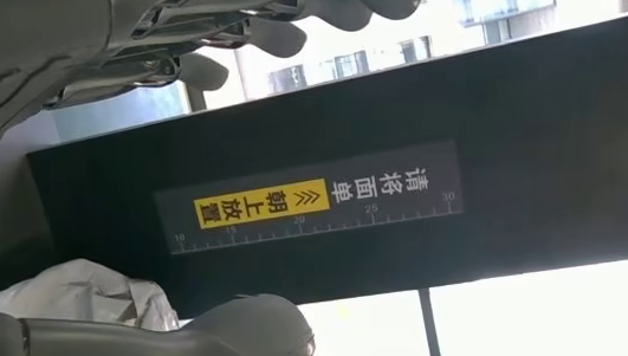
| Euclidean distance the surface at (506, 82) to the surface at (416, 280) (meters) | 0.13 |
| Euclidean distance the surface at (395, 213) to the surface at (453, 62) (meters) | 0.09 |
| Euclidean distance the surface at (399, 215) to the surface at (523, 239) (meters) | 0.07 |
| the surface at (295, 286) camera depth (meters) | 0.33 |
| the surface at (395, 213) observed depth (meters) | 0.31 |
| the surface at (416, 280) z distance from camera (meters) | 0.32 |
